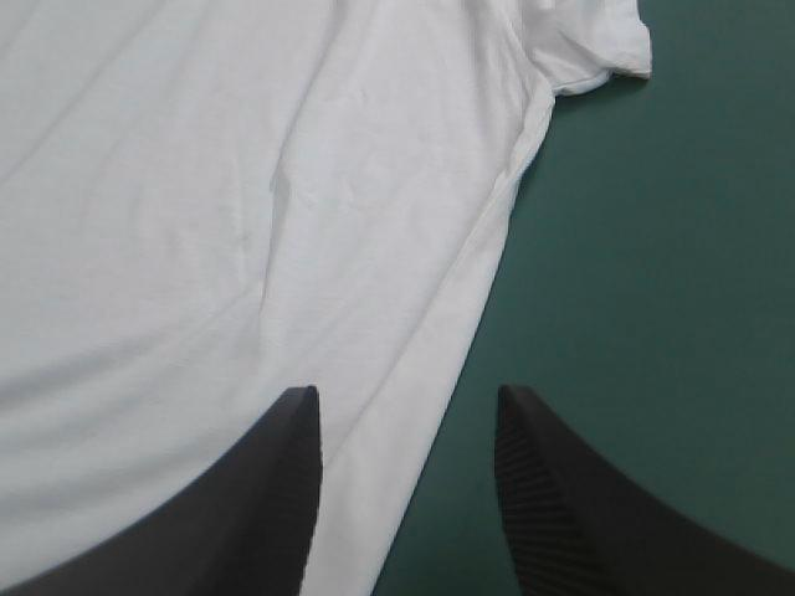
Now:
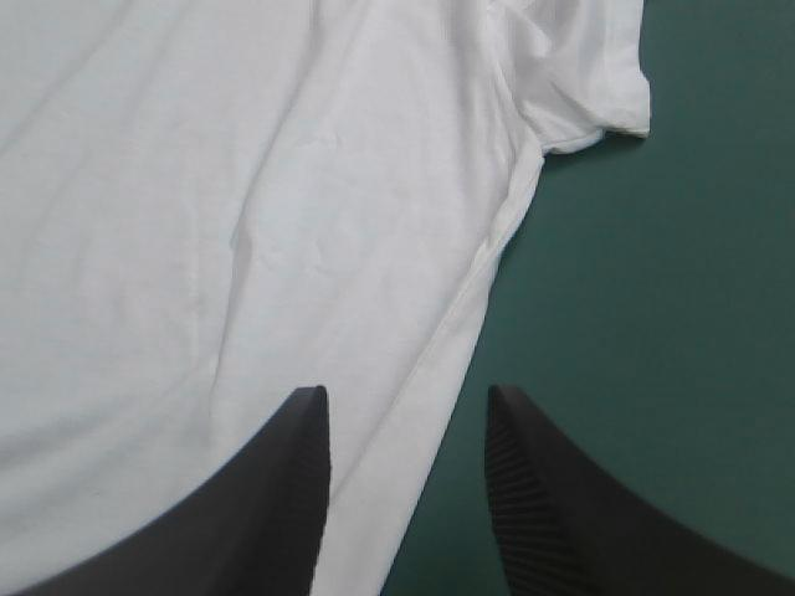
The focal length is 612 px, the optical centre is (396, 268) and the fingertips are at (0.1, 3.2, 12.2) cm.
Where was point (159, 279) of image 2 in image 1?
[207, 220]
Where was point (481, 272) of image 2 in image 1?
[501, 197]
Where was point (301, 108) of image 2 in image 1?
[329, 70]
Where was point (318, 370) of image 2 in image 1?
[355, 291]
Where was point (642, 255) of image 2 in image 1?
[650, 179]
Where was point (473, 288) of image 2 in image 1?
[495, 211]
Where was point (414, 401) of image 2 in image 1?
[444, 310]
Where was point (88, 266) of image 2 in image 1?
[142, 211]
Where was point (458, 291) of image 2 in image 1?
[480, 214]
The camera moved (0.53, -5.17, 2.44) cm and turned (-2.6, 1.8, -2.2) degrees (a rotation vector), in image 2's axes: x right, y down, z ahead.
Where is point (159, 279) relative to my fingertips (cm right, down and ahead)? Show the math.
Match in image 1: (207, 220)
Lens distortion: small
With the camera's turn undone = (207, 220) rotated by (2.6, -1.8, 2.2) degrees = (187, 184)
Shift in y = 184 - 279 = -95 px
Pixels from centre = 184 - 268 = -84 px
Depth = (focal length * move down - pixels from centre * move ahead) / shift = (612 * (-5.17) - (-84) * 2.44) / (-95) = (-3164.04 - (-204.96)) / (-95) = -2959.08 / (-95) = 31.1 cm
Right of the camera = (x - centre x) * depth / focal length = (159 - 396) * 31.1 / 612 = -12.0 cm
Down from the camera = (y - centre y) * depth / focal length = (279 - 268) * 31.1 / 612 = 0.6 cm
Offset = (right, down, depth) - fingertips = (-12.0, 0.6, 31.1) - (0.1, 3.2, 12.2) = (-12.1, -2.6, 18.9) cm
Would the fingertips close on that exact spot? no
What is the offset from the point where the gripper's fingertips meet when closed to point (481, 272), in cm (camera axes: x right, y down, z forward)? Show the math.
Match in image 1: (501, 197)
Lens distortion: small
With the camera's turn undone = (501, 197) rotated by (2.6, -1.8, 2.2) degrees = (485, 173)
Shift in y = 173 - 272 = -99 px
Pixels from centre = 173 - 268 = -95 px
Depth = (focal length * move down - pixels from centre * move ahead) / shift = (612 * (-5.17) - (-95) * 2.44) / (-99) = (-3164.04 - (-231.8)) / (-99) = -2932.24 / (-99) = 29.6 cm
Right of the camera = (x - centre x) * depth / focal length = (481 - 396) * 29.6 / 612 = 4.1 cm
Down from the camera = (y - centre y) * depth / focal length = (272 - 268) * 29.6 / 612 = 0.2 cm
Offset = (right, down, depth) - fingertips = (4.1, 0.2, 29.6) - (0.1, 3.2, 12.2) = (4.0, -3.0, 17.4) cm
Would the fingertips close on that exact spot? no
